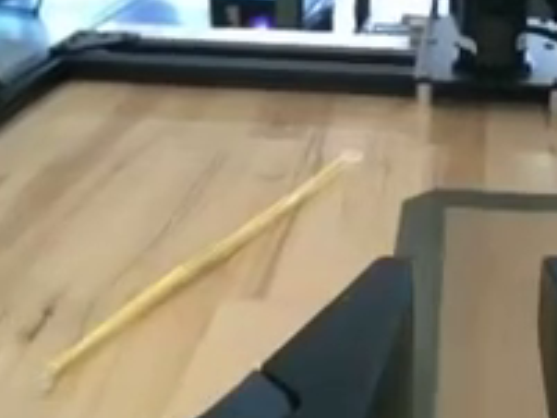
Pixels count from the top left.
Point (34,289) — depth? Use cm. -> roughly 49.2 centimeters
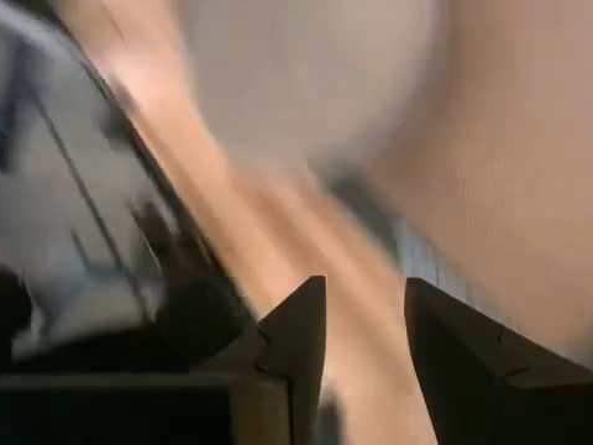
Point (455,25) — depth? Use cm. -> roughly 18.9 centimeters
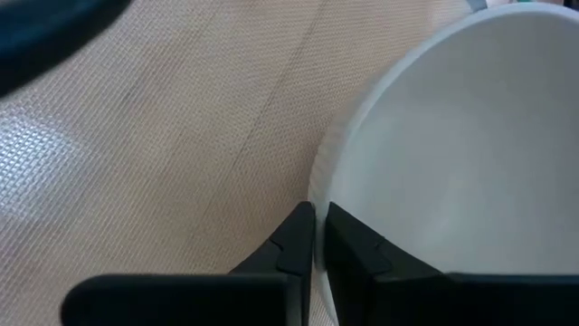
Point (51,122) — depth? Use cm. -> roughly 11.3 centimeters
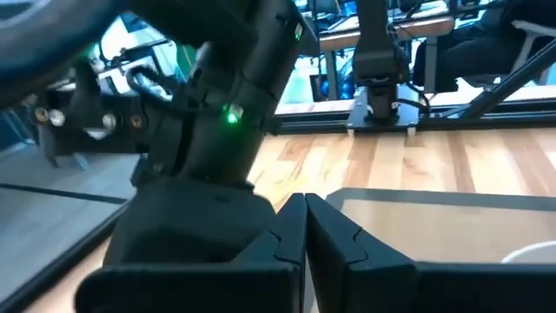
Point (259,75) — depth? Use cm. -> roughly 15.9 centimeters
